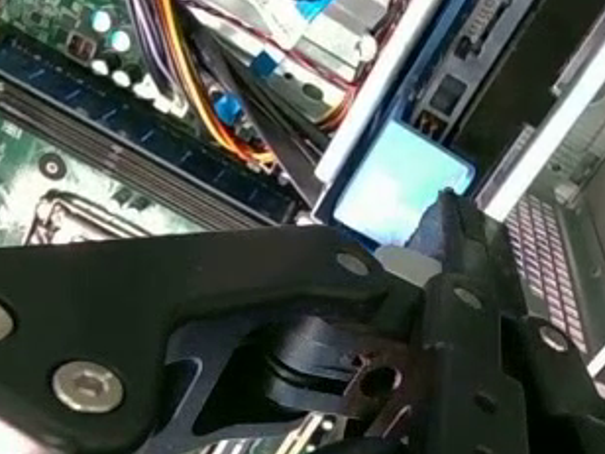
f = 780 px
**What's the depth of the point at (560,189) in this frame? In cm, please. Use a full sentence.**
Along the camera's viewing axis, the point at (560,189) is 32.7cm out.

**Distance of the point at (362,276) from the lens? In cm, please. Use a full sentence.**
The range from the camera to the point at (362,276) is 11.6cm.

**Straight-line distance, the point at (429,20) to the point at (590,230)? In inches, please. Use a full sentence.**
As the crow flies, the point at (429,20) to the point at (590,230) is 6.0in.

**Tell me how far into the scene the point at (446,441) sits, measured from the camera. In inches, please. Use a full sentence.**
In this image, the depth of the point at (446,441) is roughly 3.2in.

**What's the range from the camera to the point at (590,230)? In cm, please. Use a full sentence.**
The point at (590,230) has a depth from the camera of 28.9cm.

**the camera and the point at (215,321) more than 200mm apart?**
no

